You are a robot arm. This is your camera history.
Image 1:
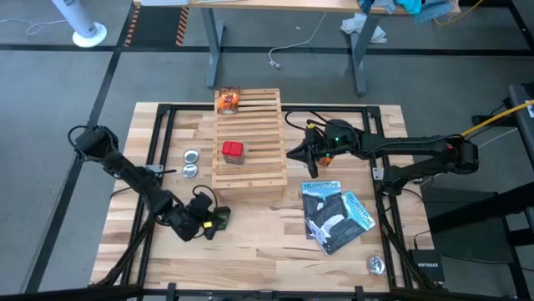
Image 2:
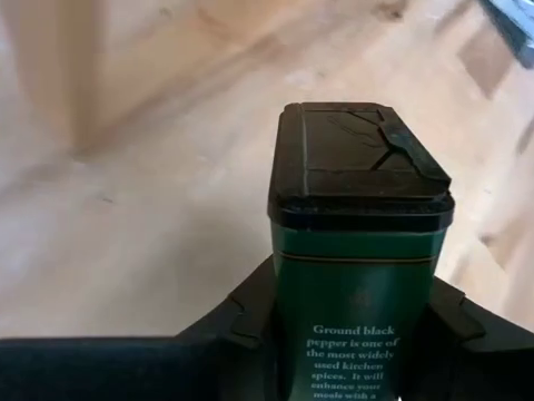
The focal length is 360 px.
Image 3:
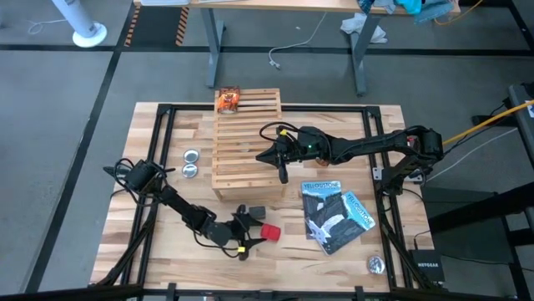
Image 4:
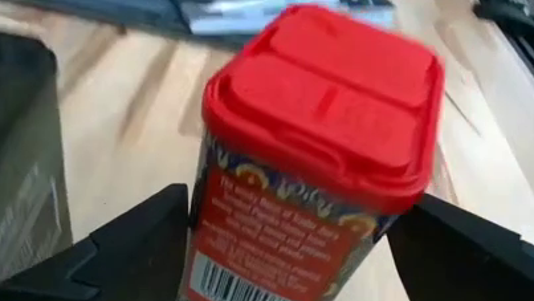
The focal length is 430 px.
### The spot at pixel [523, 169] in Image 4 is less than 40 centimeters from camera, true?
Yes.

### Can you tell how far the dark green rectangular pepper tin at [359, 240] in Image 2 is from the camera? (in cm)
Maybe 6.0 centimeters.

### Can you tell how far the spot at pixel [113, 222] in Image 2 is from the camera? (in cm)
Roughly 13.0 centimeters from the viewpoint.

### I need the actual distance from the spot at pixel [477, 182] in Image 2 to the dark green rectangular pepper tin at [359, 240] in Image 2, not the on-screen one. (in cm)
roughly 22.5 centimeters

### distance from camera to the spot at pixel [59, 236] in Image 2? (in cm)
About 12.2 centimeters from the camera.

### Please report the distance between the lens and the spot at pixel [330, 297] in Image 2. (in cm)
That's 6.5 centimeters.

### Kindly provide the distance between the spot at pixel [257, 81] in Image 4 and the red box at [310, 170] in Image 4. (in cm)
About 1.9 centimeters.

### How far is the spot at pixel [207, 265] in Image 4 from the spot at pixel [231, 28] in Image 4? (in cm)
Looks like 18.1 centimeters.

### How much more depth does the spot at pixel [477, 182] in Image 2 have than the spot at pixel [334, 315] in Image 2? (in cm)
Around 17.6 centimeters, I think.

